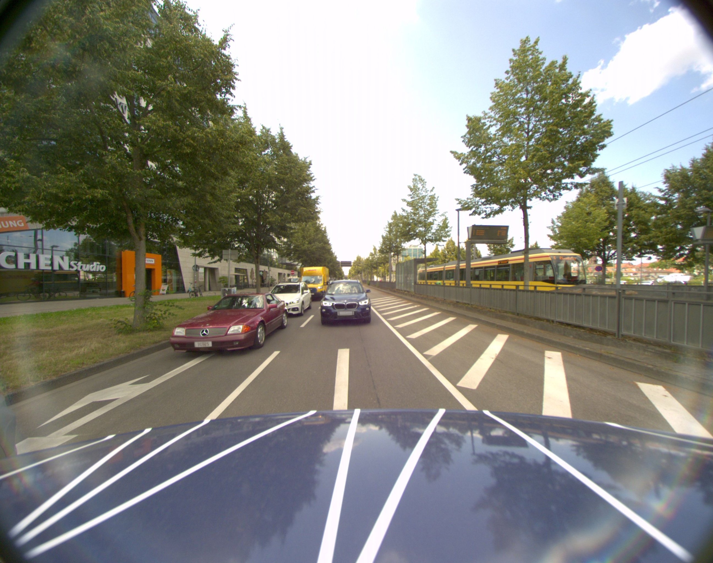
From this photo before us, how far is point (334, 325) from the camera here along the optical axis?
9.53 m

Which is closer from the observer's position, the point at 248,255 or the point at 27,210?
the point at 27,210

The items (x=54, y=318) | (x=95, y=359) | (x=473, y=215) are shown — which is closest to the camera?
(x=95, y=359)

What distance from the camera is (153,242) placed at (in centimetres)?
929

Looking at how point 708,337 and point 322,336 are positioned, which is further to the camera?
point 322,336

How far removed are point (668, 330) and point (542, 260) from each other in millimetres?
13064

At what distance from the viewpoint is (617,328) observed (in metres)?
4.76

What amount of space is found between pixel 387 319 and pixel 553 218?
57.2ft

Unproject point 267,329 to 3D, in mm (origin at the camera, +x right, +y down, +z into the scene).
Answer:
(-2346, 1168, 6487)

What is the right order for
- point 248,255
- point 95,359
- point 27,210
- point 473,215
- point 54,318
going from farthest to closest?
1. point 248,255
2. point 54,318
3. point 473,215
4. point 27,210
5. point 95,359

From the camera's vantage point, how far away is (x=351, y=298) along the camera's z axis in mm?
9265

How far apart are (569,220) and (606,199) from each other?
1568cm

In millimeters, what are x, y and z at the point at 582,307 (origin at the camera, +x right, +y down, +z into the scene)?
(4903, 499, 5463)

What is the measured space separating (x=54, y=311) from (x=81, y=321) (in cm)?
578

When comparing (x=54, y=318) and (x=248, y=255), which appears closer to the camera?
(x=54, y=318)

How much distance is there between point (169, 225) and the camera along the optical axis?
8.98 m

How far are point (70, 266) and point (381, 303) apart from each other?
2165 centimetres

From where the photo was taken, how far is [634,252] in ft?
79.7

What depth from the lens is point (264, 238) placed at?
55.1 feet

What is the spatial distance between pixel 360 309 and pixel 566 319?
5604 millimetres

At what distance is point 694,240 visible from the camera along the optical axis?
37.4ft

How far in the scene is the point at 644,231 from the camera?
2410 centimetres

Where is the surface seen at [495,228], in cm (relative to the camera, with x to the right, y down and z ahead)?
(583, -239, 1064)
